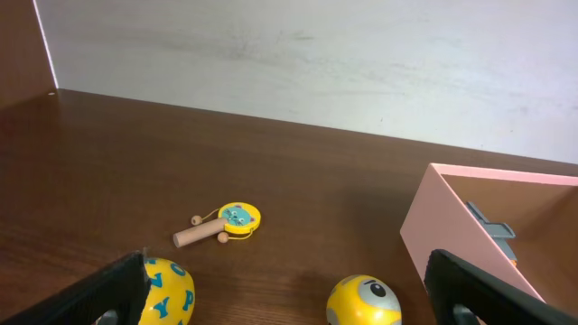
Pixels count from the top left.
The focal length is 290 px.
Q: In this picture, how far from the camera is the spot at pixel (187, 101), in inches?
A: 24.5 in
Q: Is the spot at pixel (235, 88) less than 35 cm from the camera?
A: no
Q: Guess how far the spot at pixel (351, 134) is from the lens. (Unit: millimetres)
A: 610 mm
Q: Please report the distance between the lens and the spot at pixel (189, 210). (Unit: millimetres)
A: 356 mm
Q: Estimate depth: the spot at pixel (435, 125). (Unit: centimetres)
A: 60.4 cm
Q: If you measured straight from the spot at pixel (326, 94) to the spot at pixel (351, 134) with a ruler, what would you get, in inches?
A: 3.9 in
